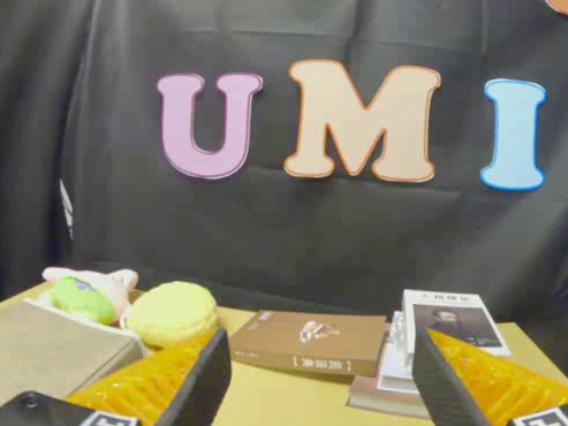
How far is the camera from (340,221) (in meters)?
0.892

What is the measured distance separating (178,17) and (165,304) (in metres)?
0.847

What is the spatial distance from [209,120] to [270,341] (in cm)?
62.3

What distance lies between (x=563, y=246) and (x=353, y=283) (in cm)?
55.3

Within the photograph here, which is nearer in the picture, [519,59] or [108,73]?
[519,59]

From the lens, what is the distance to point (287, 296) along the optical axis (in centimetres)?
94.5

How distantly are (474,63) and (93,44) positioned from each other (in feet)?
3.474

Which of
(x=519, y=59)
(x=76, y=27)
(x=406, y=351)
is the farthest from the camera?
(x=76, y=27)

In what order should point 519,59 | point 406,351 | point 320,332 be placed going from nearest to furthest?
point 406,351, point 320,332, point 519,59

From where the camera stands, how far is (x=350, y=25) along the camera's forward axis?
0.813 meters

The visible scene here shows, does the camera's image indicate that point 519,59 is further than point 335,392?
Yes

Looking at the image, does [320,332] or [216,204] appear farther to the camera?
[216,204]

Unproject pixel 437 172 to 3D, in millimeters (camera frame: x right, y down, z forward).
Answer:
(358, -108, 829)

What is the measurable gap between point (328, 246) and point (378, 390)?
18.89 inches

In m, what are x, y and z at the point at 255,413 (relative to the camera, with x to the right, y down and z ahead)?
(-0.050, 0.324, 0.461)

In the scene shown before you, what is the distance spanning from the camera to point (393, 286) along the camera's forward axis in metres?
0.881

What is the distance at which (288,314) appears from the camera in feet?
2.309

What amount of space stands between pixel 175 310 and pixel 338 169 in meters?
0.513

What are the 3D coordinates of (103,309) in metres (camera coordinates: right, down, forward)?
(-0.339, 0.206, 0.625)

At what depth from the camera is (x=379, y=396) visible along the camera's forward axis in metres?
0.457

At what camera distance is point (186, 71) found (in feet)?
2.987

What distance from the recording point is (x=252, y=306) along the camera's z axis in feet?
3.181

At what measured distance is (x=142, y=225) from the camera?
0.996 metres
